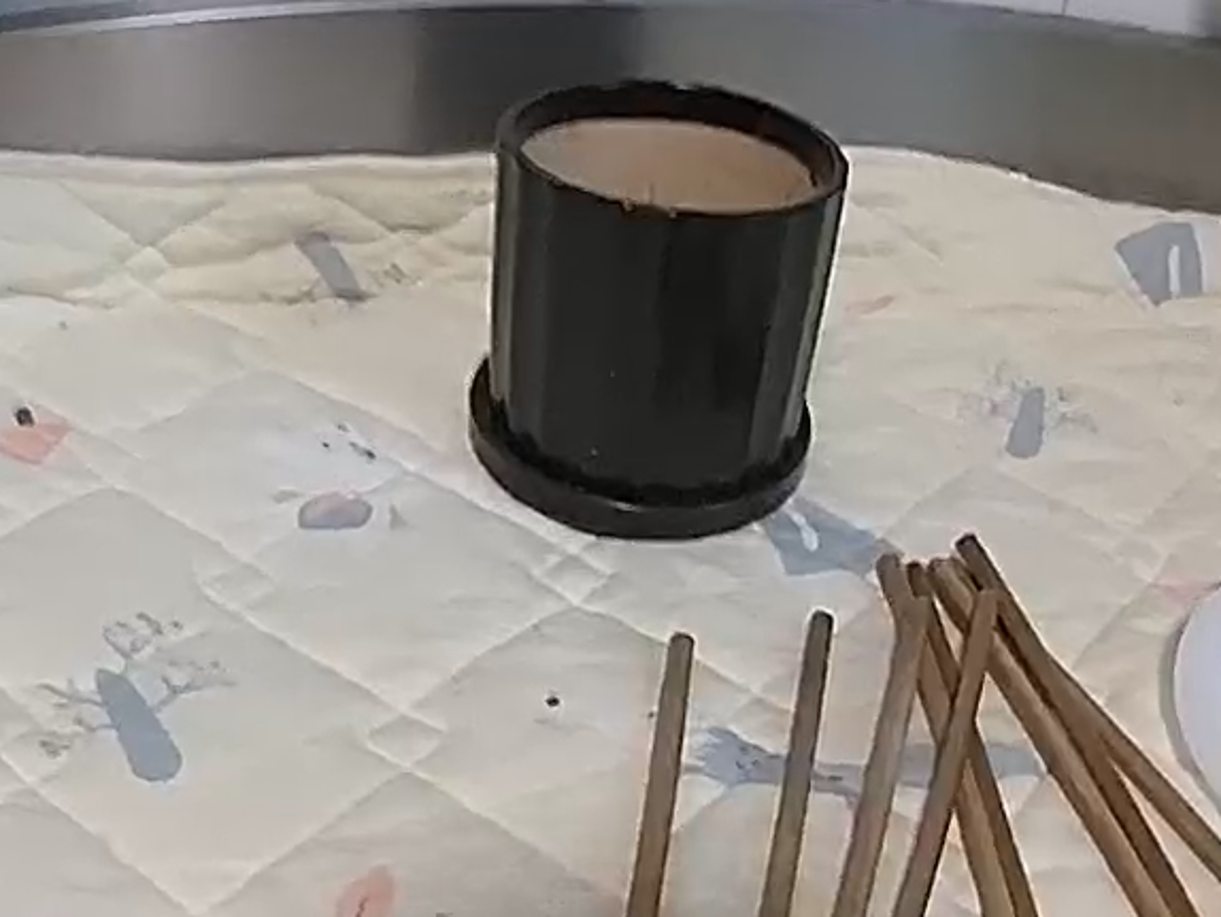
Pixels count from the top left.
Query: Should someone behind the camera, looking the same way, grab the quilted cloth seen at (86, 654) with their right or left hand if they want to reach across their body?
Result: Right.
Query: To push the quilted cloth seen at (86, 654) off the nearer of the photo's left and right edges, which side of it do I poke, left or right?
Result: Right.
